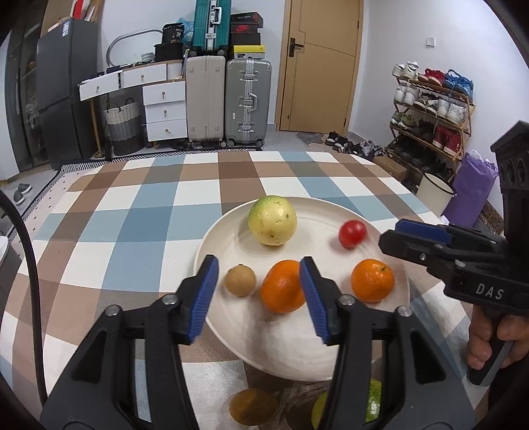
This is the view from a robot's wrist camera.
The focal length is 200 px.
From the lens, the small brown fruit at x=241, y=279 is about 17.4 centimeters away.
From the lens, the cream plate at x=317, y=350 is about 14.3 centimeters away.
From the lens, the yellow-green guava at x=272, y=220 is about 21.2 centimeters away.
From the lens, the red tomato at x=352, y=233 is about 23.0 centimeters away.
